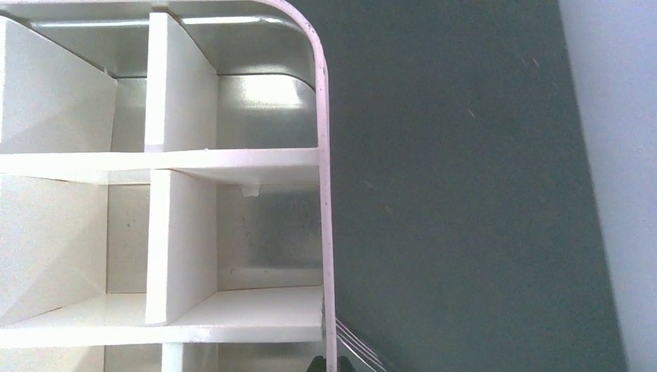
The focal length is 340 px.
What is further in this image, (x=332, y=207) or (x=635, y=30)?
(x=635, y=30)

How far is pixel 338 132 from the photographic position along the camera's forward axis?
0.796 feet

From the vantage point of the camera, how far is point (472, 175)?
27.4cm

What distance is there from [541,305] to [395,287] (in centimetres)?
14.0

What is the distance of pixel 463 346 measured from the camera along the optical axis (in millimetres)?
254

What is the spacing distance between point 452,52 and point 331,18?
107 millimetres

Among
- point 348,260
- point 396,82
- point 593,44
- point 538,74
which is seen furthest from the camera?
point 593,44

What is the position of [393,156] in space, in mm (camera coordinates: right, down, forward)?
(52, -23, 254)

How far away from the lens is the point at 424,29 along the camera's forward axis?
0.904 ft

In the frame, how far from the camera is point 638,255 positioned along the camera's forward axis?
32.0 cm

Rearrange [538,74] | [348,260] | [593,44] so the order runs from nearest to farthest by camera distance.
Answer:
1. [348,260]
2. [538,74]
3. [593,44]

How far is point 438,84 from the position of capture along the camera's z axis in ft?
0.898

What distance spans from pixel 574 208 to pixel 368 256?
210 mm

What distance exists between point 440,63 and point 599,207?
0.207 m

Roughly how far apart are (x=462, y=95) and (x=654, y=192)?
23.2cm

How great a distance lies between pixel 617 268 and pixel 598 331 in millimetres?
62

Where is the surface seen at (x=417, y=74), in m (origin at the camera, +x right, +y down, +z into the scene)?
(0.074, -0.091, 0.268)

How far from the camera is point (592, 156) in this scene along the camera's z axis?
1.042ft

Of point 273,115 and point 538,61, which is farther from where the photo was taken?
point 538,61

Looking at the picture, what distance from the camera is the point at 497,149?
0.932 feet

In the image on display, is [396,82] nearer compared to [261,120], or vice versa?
[261,120]

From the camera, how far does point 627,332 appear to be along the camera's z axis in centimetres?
30.6

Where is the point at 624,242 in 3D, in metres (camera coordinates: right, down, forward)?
(0.286, 0.053, 0.318)
